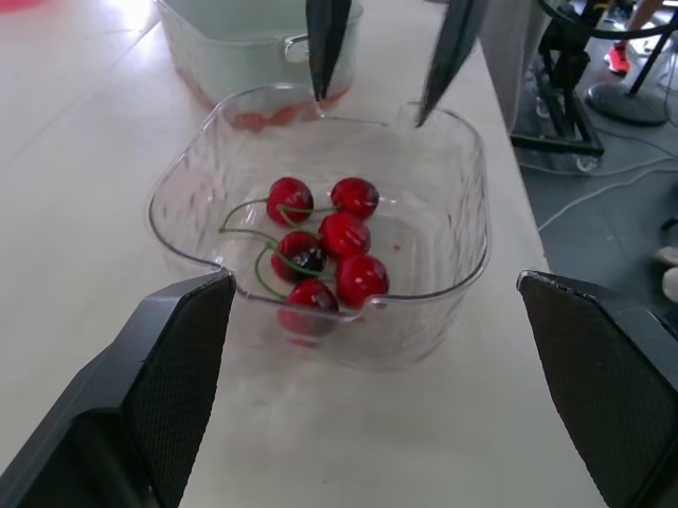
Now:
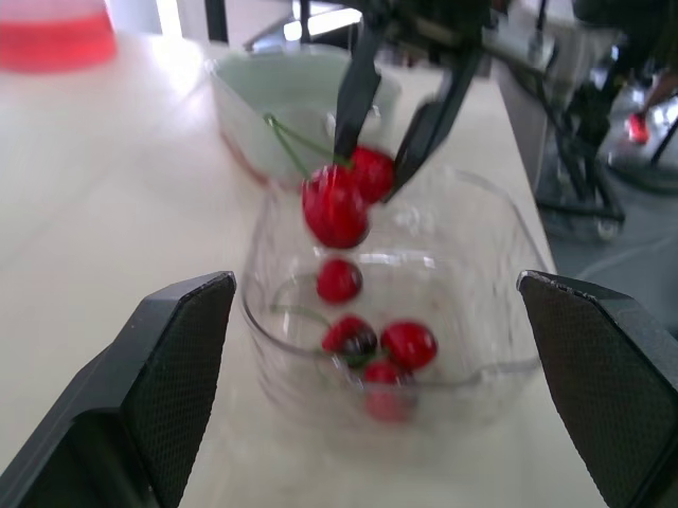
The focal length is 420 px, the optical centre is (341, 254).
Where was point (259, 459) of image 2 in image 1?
hidden
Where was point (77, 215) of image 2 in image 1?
[31, 157]
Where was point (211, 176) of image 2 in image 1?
[168, 112]
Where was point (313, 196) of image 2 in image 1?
moved
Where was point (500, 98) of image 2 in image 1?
hidden
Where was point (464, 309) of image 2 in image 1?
[423, 224]
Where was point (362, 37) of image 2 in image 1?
out of view
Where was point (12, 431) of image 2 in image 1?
out of view
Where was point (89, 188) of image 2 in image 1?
[42, 131]
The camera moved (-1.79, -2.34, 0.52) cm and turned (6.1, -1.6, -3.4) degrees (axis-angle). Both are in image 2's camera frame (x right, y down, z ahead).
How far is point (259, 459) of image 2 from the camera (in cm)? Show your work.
Match in image 1: hidden, so can't triangulate
Depth by eye ≈ 19.9 cm
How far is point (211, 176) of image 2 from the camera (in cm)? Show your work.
Match in image 1: (168, 112)
Lens distortion: small
With the camera's turn undone = (168, 112) rotated by (-6.1, 1.6, 3.4) degrees = (194, 152)
Shift in y = 152 - 176 = -24 px
Pixels from centre = 152 - 254 = -102 px
Depth = (focal length × move down - pixels from centre × move ahead) / shift = (420 × (-2.34) - (-102) × 0.52) / (-24) = (-982.8 - (-53.04)) / (-24) = -929.76 / (-24) = 38.7 cm
